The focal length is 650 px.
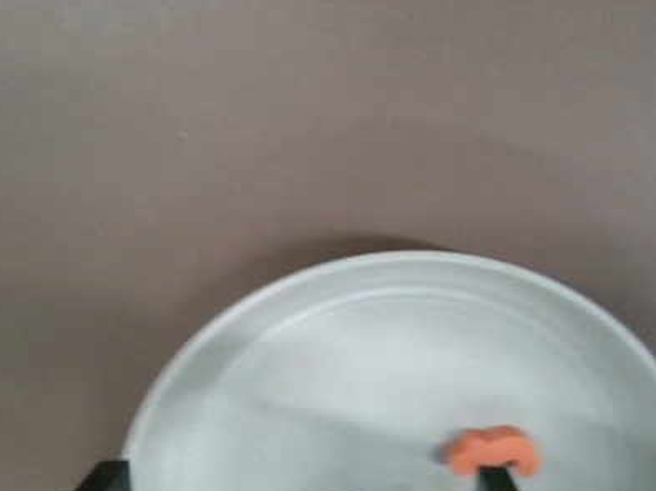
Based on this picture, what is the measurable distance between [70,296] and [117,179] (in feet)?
0.151

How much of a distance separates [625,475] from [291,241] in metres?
0.143

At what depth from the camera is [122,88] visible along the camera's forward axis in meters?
0.217

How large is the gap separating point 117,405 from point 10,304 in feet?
0.173

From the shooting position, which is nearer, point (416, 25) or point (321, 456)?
point (416, 25)

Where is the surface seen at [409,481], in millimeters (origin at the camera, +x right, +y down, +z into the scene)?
(30, 87, 233)

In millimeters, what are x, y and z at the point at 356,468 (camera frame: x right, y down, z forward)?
(10, 81, 233)

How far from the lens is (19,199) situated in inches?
8.92

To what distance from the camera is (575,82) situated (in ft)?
0.686

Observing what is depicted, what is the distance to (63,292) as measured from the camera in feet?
0.760

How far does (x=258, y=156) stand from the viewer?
0.718 ft

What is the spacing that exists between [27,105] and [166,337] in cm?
9.3

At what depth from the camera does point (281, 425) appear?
229 mm

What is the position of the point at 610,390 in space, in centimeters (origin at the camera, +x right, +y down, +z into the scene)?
(9.5, 4.9, 21.2)

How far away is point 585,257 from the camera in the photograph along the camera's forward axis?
21.9 cm

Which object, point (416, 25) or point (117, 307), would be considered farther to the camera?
point (117, 307)

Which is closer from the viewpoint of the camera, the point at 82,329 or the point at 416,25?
the point at 416,25

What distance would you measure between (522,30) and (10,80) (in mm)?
171

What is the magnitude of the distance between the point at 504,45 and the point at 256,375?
0.138 metres

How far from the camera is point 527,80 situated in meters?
0.210

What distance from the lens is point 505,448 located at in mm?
225
